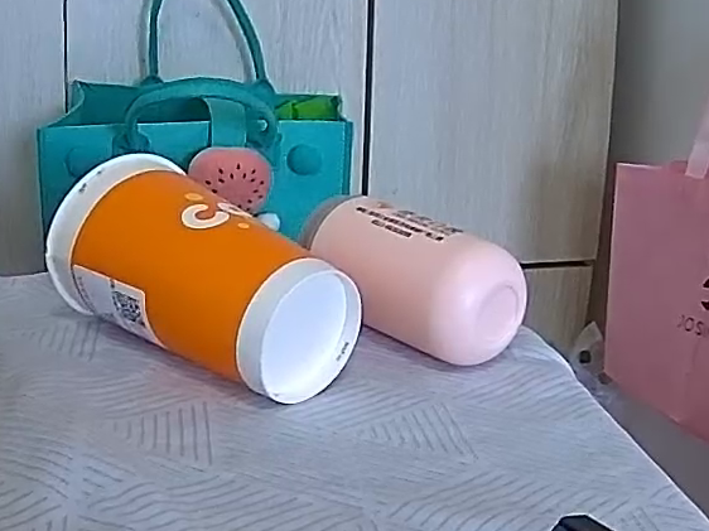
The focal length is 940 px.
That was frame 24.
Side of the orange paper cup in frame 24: left.
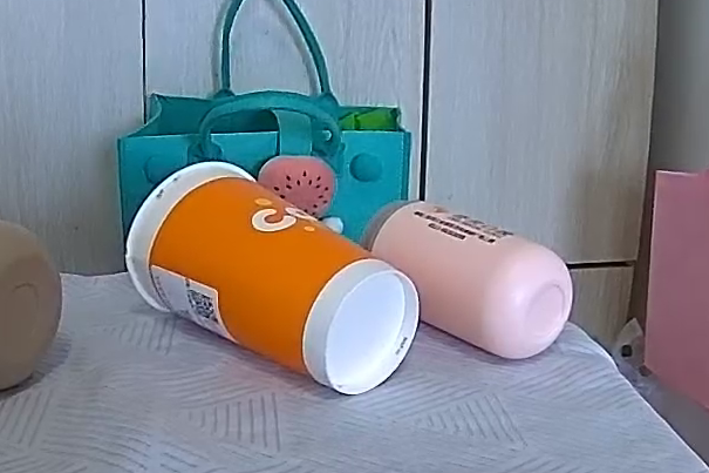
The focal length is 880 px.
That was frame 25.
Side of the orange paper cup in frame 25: left.
